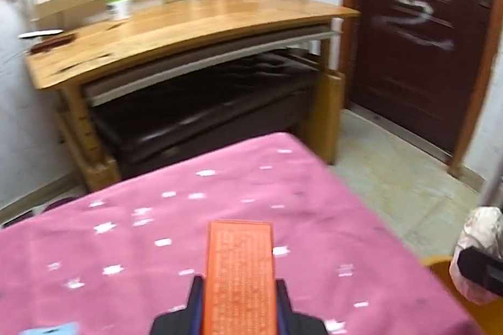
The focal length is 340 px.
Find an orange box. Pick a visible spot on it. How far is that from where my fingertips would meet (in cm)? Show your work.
Where the fingertips would meet: pixel (236, 299), depth ≈ 13.1 cm
Orange box: pixel (239, 320), depth ≈ 10.2 cm
Forward = object depth - fingertip depth = 10.2 - 13.1 = -2.9 cm
Right of the fingertips ≈ 0.1 cm
Down from the fingertips ≈ -0.1 cm
Straight-line distance = sqrt(forward^2 + right^2 + down^2) = sqrt((-2.9)^2 + 0.1^2 + (-0.1)^2) = 2.9 cm
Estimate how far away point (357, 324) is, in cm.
21.6
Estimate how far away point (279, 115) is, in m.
1.255
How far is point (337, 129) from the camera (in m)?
1.447
